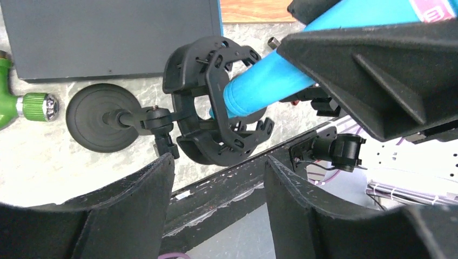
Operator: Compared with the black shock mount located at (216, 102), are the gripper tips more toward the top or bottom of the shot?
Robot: Bottom
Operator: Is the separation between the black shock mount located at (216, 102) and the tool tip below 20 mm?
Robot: No
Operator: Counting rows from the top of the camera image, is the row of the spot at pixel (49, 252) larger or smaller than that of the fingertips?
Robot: Larger
